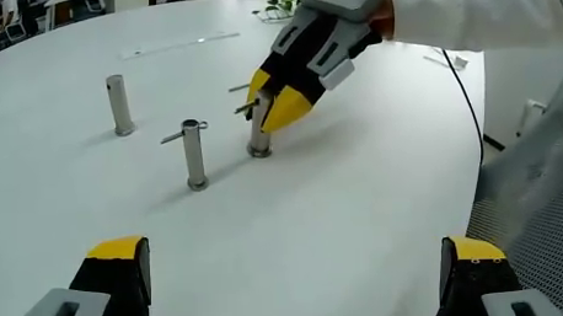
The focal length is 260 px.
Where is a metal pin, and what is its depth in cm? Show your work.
Location: (258, 146)
Endpoints: (259, 158), (260, 91)
Span in pixels = √((260 - 259)² + (158 - 91)²) = 67 px
Actual span ≈ 6.6 cm
Depth = focal length × actual span / span in pixels = 260 × 6.6 / 67 = 25.6 cm
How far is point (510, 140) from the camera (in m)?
1.689
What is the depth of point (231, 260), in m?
0.163
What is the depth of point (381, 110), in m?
0.379
